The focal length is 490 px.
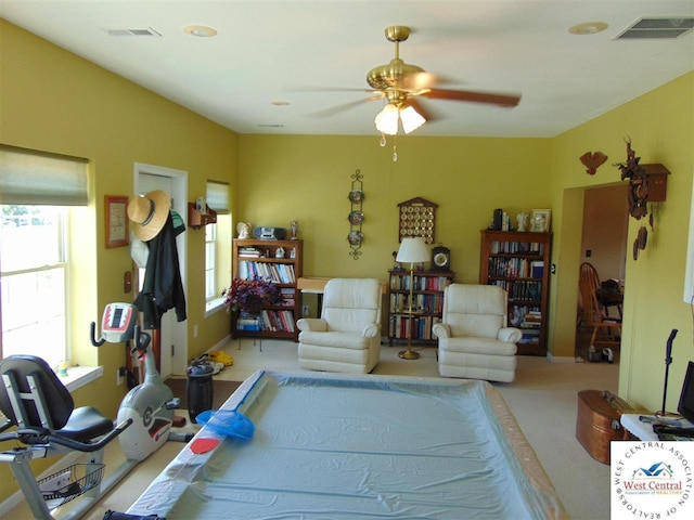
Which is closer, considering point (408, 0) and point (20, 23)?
point (408, 0)

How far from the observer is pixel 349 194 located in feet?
21.6

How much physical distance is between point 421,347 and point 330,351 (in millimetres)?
1805

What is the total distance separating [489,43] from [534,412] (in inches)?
123

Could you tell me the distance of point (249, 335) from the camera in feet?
21.6

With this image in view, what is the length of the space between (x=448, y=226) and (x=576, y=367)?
228cm

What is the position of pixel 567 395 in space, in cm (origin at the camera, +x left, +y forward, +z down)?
(-214, 479, 132)

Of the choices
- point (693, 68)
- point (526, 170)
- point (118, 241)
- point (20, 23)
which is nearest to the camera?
point (20, 23)

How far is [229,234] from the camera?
6570 millimetres

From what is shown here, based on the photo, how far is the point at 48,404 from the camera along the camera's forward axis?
2.32m

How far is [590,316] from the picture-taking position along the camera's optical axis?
20.5ft

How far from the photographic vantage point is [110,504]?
284 centimetres

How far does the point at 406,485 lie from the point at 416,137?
5238 millimetres

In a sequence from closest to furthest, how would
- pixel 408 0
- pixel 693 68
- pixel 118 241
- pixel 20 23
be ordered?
1. pixel 408 0
2. pixel 20 23
3. pixel 693 68
4. pixel 118 241

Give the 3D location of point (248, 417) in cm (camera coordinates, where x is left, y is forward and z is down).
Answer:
(48, 242, 77)

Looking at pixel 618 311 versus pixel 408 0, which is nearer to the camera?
pixel 408 0

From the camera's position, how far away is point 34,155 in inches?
117

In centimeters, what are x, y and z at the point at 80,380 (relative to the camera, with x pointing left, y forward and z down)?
(182, 338, 83)

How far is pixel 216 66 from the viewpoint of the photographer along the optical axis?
11.3ft

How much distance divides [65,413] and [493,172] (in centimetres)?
552

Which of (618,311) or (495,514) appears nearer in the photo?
(495,514)

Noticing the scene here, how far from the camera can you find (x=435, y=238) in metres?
6.54

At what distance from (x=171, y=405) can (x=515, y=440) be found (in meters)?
2.45
